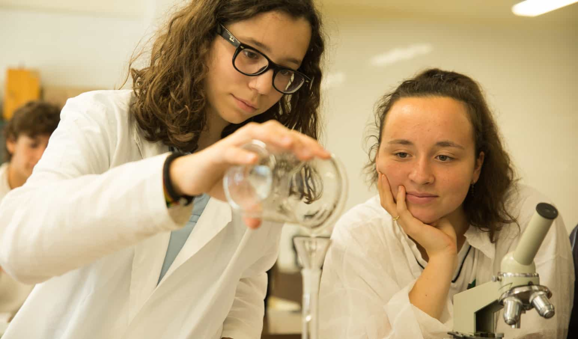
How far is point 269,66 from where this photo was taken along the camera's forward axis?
123 centimetres

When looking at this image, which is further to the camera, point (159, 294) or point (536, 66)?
point (536, 66)

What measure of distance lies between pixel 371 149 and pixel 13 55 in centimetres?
588

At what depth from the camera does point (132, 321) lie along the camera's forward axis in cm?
127

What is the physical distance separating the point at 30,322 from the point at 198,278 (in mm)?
383

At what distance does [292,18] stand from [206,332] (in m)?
0.80

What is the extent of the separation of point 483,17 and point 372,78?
3.63 ft

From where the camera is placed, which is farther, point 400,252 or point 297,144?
point 400,252

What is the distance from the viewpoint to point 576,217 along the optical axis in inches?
116

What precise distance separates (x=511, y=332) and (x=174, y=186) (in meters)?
1.07

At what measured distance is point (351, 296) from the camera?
147 centimetres

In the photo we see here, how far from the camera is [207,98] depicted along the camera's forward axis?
1354mm

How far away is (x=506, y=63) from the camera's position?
162 inches

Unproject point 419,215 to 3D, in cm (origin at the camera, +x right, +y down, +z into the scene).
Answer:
(36, 13, 154)

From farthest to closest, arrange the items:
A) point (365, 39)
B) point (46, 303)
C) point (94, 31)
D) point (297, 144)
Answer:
1. point (94, 31)
2. point (365, 39)
3. point (46, 303)
4. point (297, 144)

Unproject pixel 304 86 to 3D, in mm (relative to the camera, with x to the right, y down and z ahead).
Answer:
(43, -236, 1566)

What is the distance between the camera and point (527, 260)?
1.07 meters

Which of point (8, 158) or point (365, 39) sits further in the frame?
point (365, 39)

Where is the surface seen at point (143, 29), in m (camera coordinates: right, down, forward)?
(-1.59, -1.53, 6.04)

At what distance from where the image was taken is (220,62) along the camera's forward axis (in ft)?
4.23

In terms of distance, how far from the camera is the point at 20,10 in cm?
646

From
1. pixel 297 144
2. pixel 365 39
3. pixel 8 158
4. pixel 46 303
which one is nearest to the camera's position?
pixel 297 144

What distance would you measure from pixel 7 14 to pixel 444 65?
5.00 m
